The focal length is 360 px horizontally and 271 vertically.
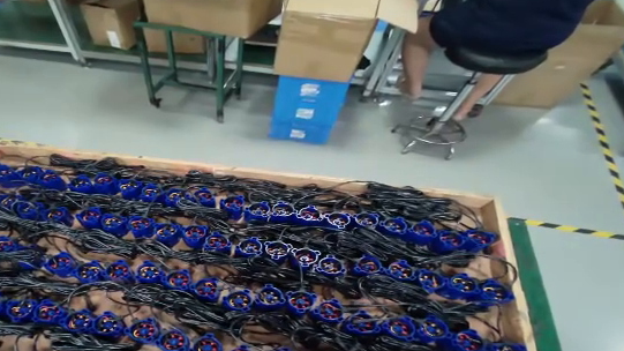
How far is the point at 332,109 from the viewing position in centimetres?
211.3

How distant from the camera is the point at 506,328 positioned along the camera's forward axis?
633 mm

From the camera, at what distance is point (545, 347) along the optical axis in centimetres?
69.5

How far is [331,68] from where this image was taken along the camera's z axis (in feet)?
6.280

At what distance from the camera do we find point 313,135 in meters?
2.307

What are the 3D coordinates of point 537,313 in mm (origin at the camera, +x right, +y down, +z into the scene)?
(418, 349, 749)

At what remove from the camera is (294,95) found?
6.871 ft

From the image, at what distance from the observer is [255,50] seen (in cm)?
257.9

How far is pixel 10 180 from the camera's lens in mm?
684

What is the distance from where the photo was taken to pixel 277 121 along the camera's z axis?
223.1cm
